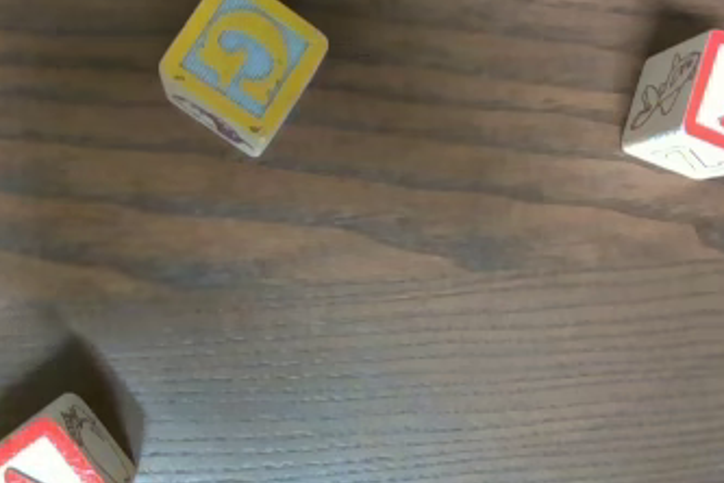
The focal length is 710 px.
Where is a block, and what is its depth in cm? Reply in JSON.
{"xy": [244, 55], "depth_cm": 16.6}
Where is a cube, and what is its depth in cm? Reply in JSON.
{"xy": [57, 475], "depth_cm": 16.1}
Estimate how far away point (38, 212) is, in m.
0.188
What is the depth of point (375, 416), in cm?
20.6
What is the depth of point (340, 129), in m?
0.201
